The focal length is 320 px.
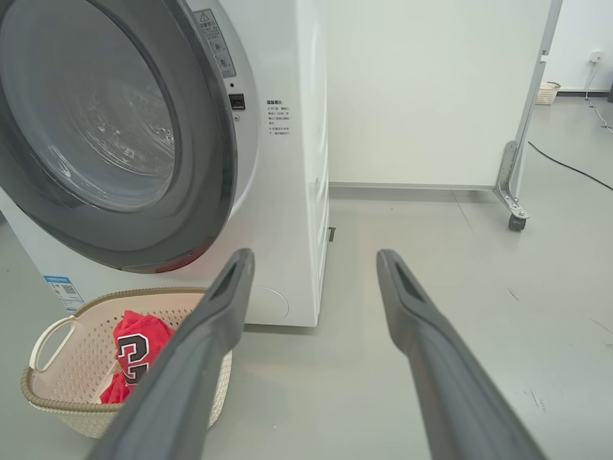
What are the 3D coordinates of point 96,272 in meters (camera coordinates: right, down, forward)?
(-0.415, 0.083, 0.598)

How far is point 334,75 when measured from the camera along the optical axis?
932 mm

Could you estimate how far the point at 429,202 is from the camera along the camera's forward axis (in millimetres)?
1149

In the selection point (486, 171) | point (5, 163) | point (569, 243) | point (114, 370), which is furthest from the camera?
point (486, 171)

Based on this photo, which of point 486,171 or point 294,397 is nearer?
point 294,397

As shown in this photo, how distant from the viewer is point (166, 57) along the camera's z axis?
1.118ft

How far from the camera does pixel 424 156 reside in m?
1.03

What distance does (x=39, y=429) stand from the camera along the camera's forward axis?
1.584 feet

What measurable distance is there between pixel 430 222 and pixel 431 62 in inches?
18.06

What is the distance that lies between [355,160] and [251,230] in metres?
0.65

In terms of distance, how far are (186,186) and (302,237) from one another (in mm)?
189

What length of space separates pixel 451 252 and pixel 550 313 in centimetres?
27.7

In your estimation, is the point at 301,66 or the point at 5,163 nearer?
the point at 301,66

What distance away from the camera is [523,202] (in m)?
1.11

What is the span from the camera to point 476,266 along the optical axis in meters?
0.83

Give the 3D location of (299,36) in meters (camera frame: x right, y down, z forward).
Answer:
(-0.008, -0.220, 0.369)

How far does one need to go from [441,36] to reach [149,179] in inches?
32.06

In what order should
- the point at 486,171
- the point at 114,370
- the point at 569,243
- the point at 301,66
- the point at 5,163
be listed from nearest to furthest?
the point at 301,66 < the point at 5,163 < the point at 114,370 < the point at 569,243 < the point at 486,171

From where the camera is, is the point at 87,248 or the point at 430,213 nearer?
the point at 87,248

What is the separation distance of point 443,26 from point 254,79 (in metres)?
0.69

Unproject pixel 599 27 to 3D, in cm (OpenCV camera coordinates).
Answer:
(228.8, -158.2, 243.9)

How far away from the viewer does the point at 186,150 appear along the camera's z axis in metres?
0.40

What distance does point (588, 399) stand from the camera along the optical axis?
1.644 feet
